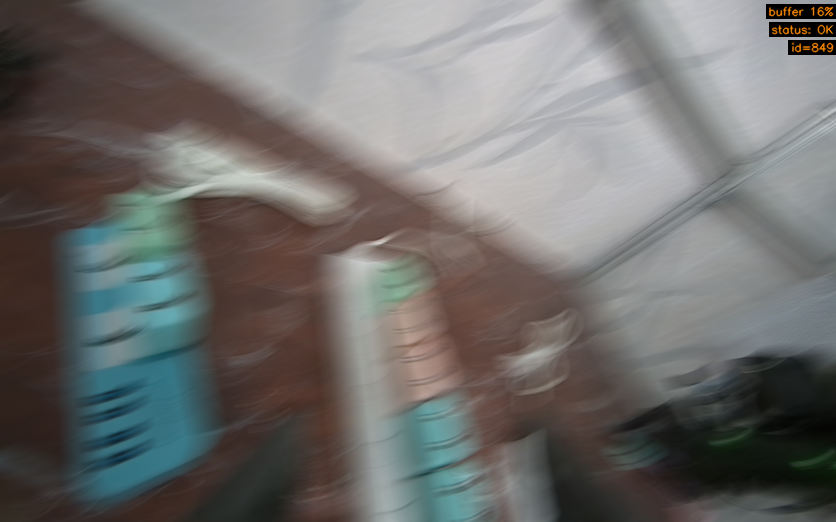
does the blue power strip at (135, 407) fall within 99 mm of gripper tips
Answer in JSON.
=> {"value": false}
